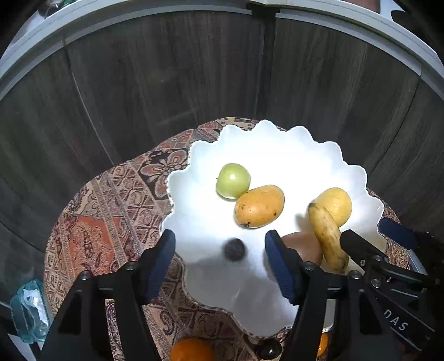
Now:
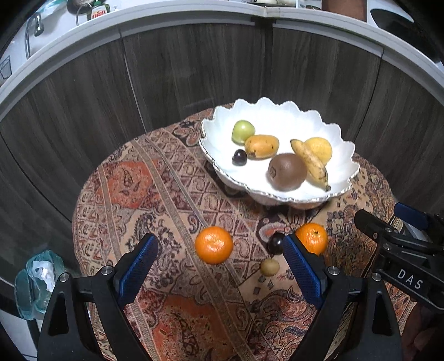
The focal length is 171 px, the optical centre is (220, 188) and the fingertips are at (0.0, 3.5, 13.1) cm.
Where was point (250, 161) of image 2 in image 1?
[243, 234]
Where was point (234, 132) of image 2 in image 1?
[219, 183]
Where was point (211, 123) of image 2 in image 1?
[182, 175]
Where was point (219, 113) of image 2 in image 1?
[197, 151]
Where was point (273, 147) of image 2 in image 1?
[276, 212]
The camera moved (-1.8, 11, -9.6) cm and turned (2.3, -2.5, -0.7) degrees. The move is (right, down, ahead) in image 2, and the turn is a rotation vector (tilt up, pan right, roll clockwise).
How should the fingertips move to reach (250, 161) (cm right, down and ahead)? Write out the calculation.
Same point in image 1: (243, 234)
Lens distortion: small
Without the rotation = (243, 234) rotated by (-2.3, 2.5, 0.7) degrees = (250, 242)
Shift in y = 242 - 161 = 81 px
Pixels from centre = 242 - 188 = 54 px
Depth = (focal length · move down - pixels from centre · move ahead) / shift = (171 · 11 - 54 · (-9.6)) / 81 = (1881 - (-518.4)) / 81 = 2399.4 / 81 = 29.6 cm
Right of the camera ≈ 5.4 cm
Down from the camera ≈ -4.7 cm
Offset = (right, down, depth) - fingertips = (5.4, -4.7, 29.6) - (0.0, 3.5, 13.1) = (5.4, -8.2, 16.5) cm
Would closing now pinch that exact spot? no
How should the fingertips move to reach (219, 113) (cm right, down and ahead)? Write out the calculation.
Same point in image 1: (197, 151)
Lens distortion: too large to triangulate
Depth ≈ 31.7 cm
Right of the camera ≈ -0.1 cm
Down from the camera ≈ -14.9 cm
Offset = (right, down, depth) - fingertips = (-0.1, -14.9, 31.7) - (0.0, 3.5, 13.1) = (-0.1, -18.4, 18.6) cm
Would closing now pinch that exact spot? no
